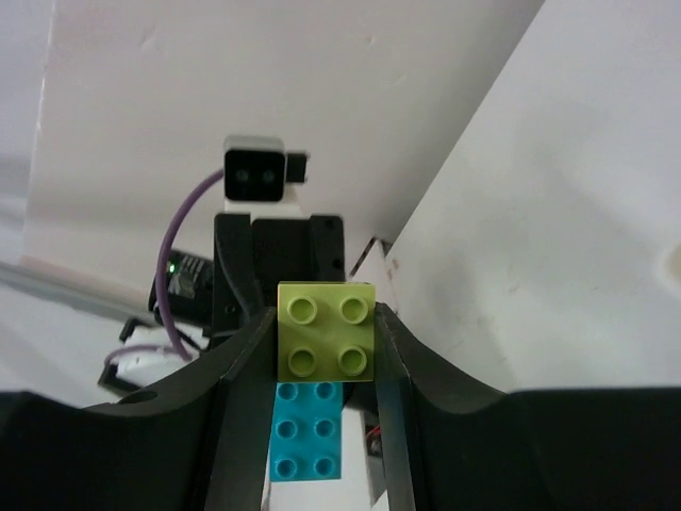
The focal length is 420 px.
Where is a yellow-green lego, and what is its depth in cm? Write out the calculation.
Position in the image: (325, 318)
Edges: (326, 283), (326, 380)
Size in the image = 380 − 283 = 97 px
Real size ≈ 3.0 cm
Depth = focal length × real size ÷ size in the image = 420 × 3.0 ÷ 97 = 13.0 cm
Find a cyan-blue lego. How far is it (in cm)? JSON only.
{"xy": [309, 409], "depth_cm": 17.0}
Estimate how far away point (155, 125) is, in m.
0.608
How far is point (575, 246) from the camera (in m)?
0.333
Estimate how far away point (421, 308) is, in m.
0.526
